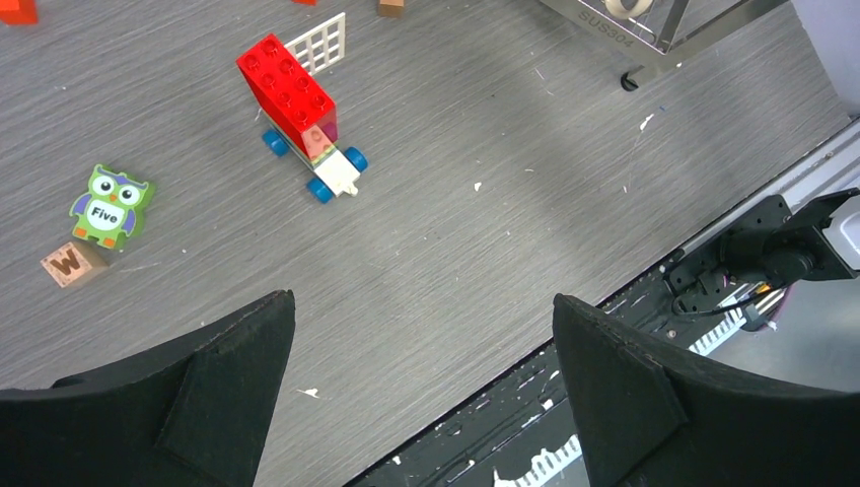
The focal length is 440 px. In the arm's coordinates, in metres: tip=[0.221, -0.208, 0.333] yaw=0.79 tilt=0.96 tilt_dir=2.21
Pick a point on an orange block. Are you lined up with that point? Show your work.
Orange block: pixel (73, 264)
Going straight down, the gripper lands at: (364, 285)
Error right in the image ~ -0.257 m
Error up in the image ~ 0.021 m
Image right, in the arm's axes = (cos(yaw), sin(yaw)) = (cos(0.79), sin(0.79)) = (0.704, 0.710)
Image up, in the arm's axes = (-sin(yaw), cos(yaw)) = (-0.710, 0.704)
Move = error right * image right + error up * image up = -0.257 * (0.704, 0.710) + 0.021 * (-0.710, 0.704) = (-0.196, -0.168) m
Target = tip + move = (0.221, -0.208) + (-0.196, -0.168) = (0.025, -0.376) m
Length of the move = sqrt((-0.196)**2 + (-0.168)**2) = 0.258 m
Lined up (within 0.02 m)? 0.258 >= 0.02, so no
